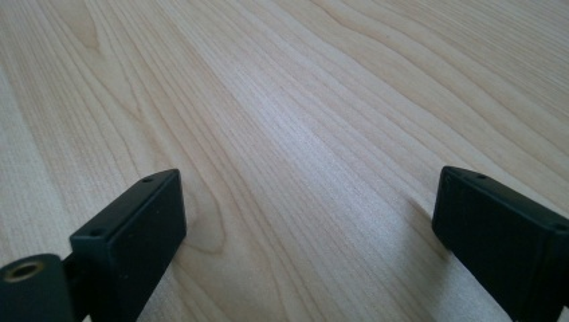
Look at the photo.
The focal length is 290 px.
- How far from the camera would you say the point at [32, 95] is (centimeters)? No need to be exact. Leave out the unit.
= 13
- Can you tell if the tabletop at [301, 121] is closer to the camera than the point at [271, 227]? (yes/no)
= no
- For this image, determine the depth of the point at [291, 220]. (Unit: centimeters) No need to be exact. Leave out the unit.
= 10
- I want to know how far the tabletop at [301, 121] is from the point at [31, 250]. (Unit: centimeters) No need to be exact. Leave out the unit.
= 10
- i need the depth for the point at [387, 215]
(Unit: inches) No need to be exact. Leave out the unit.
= 4
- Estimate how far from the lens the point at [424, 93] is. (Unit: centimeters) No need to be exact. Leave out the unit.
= 13
